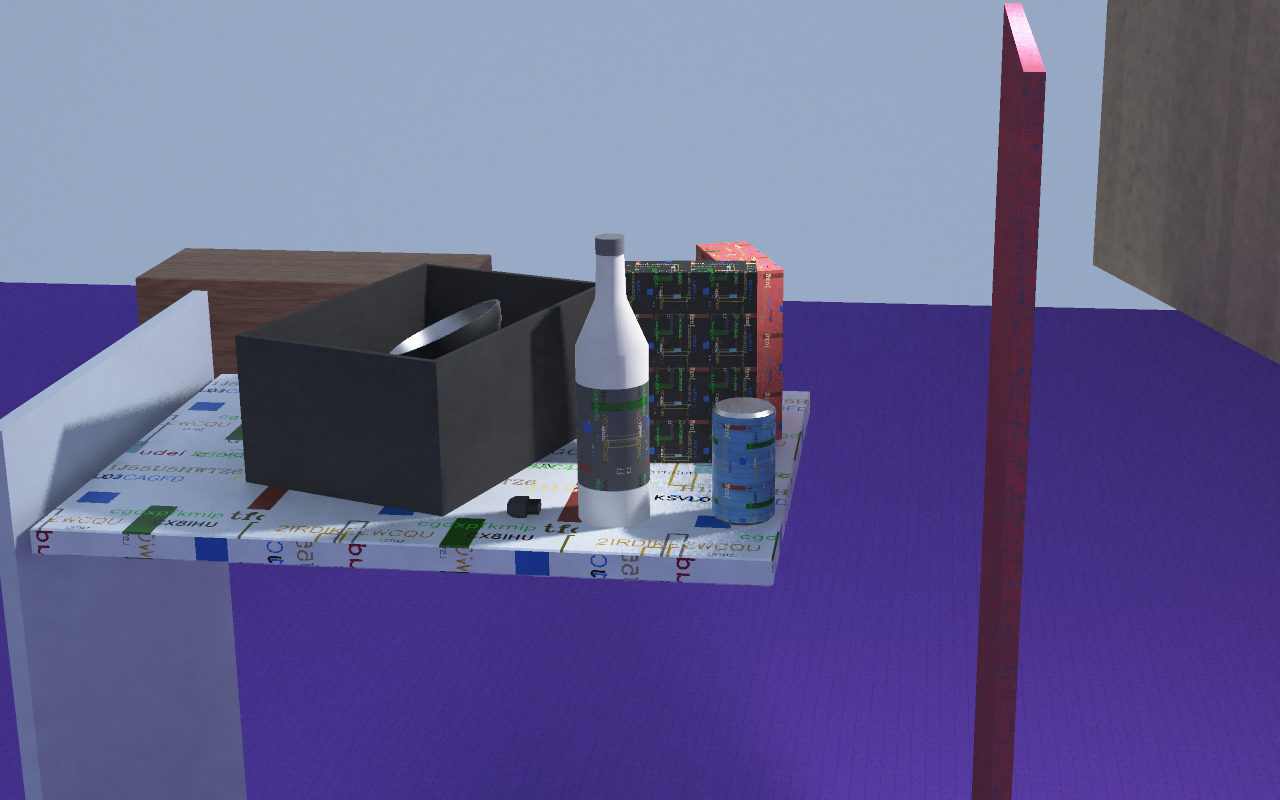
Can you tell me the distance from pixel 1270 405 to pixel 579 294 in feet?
12.43

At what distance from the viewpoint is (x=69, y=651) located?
2.23 m

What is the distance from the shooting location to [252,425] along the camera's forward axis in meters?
2.19

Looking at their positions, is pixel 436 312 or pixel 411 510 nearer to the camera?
pixel 411 510

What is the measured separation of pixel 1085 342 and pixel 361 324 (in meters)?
4.29

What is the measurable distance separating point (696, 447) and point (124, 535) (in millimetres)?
636

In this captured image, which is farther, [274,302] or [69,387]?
[274,302]

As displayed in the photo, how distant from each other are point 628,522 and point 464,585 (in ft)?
7.85

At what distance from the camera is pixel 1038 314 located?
663.1 centimetres

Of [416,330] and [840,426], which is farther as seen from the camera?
[840,426]

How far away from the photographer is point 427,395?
207.3 cm

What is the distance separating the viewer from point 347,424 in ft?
7.00

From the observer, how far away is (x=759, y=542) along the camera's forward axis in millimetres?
2023

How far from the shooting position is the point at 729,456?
2049 millimetres

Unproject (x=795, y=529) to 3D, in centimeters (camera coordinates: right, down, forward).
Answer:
(37.0, 30.8, 472.7)

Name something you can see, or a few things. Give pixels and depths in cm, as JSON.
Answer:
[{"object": "box", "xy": [694, 347], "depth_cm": 222.5}, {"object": "can", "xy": [743, 460], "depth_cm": 204.6}]

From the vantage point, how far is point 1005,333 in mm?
2020

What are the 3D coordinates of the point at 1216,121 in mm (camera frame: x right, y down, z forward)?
(1831, -885, 6309)
